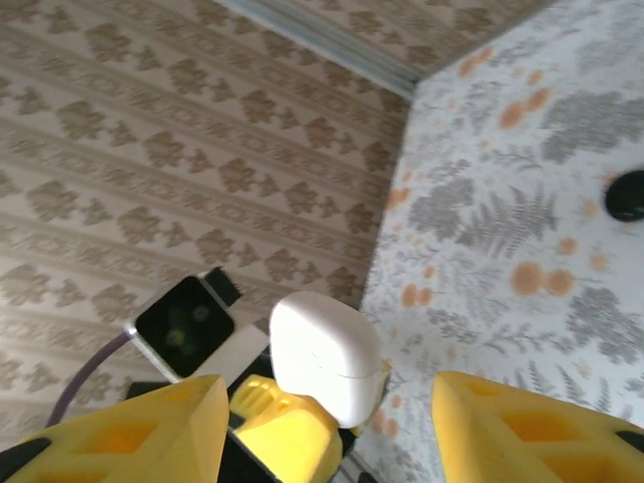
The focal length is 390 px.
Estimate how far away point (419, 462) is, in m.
0.518
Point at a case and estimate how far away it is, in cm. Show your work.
Position in the image: (322, 353)
Edge pixels: (301, 393), (355, 310)
Size in the image = √((355 - 301)² + (393 - 310)²) = 99 px
Actual size ≈ 3.6 cm
Distance from the camera = focal length · actual size / size in the image = 390 · 3.6 / 99 = 14.2 cm
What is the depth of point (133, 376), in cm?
68.3
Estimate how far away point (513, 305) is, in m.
0.455
